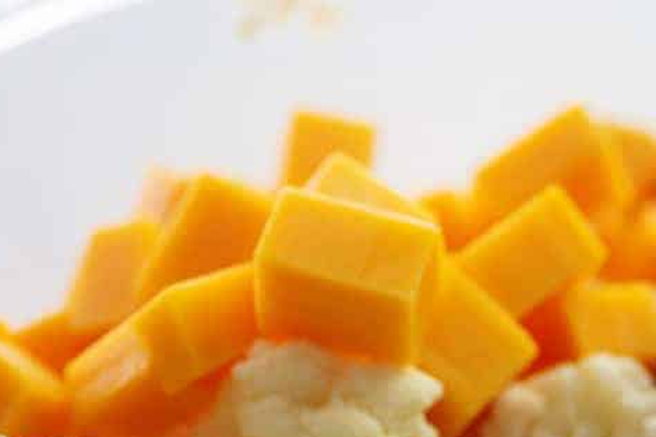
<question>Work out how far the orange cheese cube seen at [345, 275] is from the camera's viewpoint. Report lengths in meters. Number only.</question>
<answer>0.323</answer>
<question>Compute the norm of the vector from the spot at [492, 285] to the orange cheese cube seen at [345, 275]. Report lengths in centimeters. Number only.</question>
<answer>3.2</answer>
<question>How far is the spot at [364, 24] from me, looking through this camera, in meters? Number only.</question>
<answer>0.431</answer>
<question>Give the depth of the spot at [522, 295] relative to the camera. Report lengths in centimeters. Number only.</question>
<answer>35.3</answer>
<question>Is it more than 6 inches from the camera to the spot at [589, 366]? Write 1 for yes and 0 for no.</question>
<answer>1</answer>
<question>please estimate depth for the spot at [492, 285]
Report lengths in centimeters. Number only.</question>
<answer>35.1</answer>
